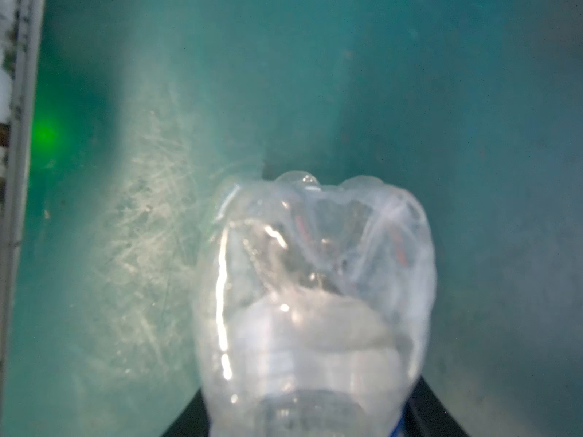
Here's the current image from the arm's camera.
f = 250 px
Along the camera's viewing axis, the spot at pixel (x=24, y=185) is 8.7 cm out.
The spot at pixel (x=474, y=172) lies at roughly 10.6 cm from the camera.
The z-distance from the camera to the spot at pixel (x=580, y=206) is 11.4 cm.
